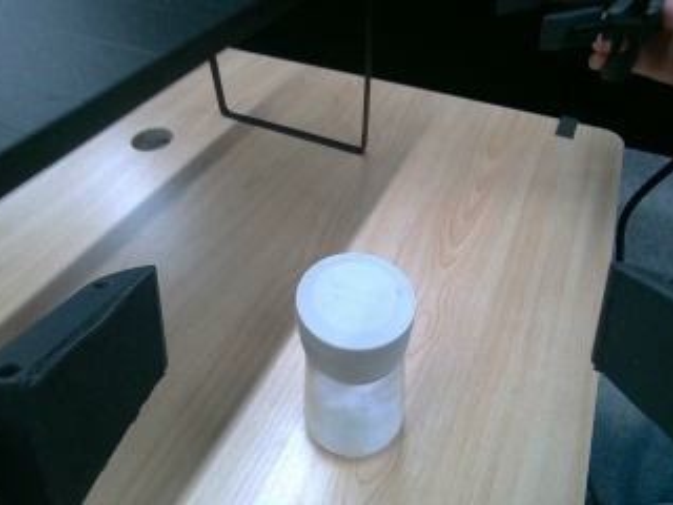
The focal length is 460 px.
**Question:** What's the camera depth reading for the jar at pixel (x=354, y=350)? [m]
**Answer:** 0.211

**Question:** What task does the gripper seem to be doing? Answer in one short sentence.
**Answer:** It seems to be reaching for a small container on a table.

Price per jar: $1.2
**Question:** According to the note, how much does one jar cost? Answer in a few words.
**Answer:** $1.2 per jar

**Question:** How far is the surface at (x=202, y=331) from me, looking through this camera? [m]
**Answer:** 0.351

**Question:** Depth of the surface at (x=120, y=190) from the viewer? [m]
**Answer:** 0.472

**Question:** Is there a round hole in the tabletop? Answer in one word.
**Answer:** Yes

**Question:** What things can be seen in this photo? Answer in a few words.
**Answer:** White-lidded jar, wooden table, black gripper jaws, black metal frame, part of a hand

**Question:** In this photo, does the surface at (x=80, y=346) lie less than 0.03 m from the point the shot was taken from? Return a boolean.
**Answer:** False

